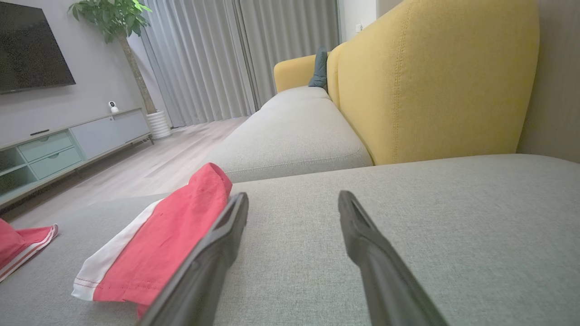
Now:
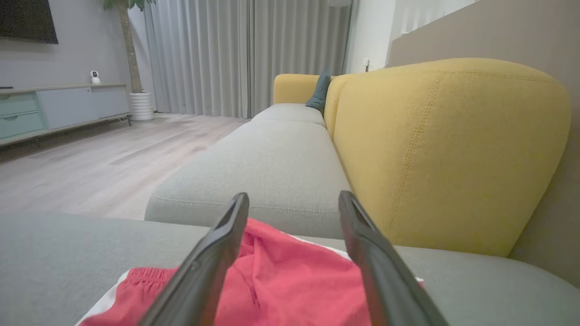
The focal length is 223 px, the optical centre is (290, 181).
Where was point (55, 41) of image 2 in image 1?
[73, 82]
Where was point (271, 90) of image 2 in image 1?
[273, 81]
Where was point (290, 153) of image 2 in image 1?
[299, 122]
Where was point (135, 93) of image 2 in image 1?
[151, 114]
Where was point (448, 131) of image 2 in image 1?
[424, 53]
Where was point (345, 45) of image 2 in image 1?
[336, 18]
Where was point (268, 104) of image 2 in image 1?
[273, 94]
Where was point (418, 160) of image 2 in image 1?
[405, 86]
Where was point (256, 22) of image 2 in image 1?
[244, 19]
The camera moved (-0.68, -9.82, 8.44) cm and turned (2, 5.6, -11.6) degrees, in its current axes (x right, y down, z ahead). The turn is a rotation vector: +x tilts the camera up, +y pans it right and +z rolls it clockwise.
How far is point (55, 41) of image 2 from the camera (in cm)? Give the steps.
In image 1: (73, 82)
Lens distortion: too large to triangulate
Depth by eye ≈ 197.9 cm
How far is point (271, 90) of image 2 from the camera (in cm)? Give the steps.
In image 1: (273, 81)
Lens distortion: small
Without the rotation = (273, 81) rotated by (-2, -5.6, 11.6) degrees = (271, 86)
Shift in y = 86 - 90 = -4 px, too small to triangulate
Depth by eye ≈ 348.5 cm
